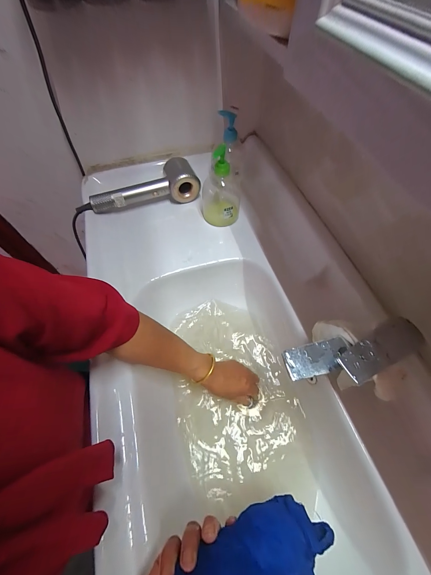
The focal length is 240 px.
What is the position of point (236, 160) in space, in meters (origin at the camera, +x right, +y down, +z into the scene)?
(0.059, -0.360, 0.683)

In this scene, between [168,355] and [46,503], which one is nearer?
[46,503]

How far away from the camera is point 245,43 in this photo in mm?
478

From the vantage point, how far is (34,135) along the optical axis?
0.533 metres

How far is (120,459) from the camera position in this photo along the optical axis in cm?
33.0

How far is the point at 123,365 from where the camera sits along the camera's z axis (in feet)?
1.290

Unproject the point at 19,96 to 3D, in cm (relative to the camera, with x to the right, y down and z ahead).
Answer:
(-37.9, -37.0, 46.7)

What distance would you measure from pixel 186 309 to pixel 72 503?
37.2 centimetres

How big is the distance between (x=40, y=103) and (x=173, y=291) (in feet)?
1.489

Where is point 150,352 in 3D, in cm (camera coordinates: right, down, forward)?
(-9.8, 9.9, 36.5)

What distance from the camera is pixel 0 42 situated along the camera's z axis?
0.398 metres

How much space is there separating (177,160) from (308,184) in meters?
0.344

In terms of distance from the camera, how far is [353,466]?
38.6 cm

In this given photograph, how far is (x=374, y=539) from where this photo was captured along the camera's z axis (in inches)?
12.76

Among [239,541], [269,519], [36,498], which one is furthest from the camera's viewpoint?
[269,519]

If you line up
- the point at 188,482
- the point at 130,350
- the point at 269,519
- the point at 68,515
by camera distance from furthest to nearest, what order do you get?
the point at 188,482
the point at 130,350
the point at 269,519
the point at 68,515

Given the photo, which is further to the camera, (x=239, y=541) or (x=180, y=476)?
(x=180, y=476)

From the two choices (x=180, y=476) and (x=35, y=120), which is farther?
(x=35, y=120)

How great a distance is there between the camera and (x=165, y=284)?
0.515 meters

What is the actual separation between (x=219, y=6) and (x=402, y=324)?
1.854 ft

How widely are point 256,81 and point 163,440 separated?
0.822 metres

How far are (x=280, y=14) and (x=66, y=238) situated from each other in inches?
28.56

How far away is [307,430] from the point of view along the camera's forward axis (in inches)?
17.46
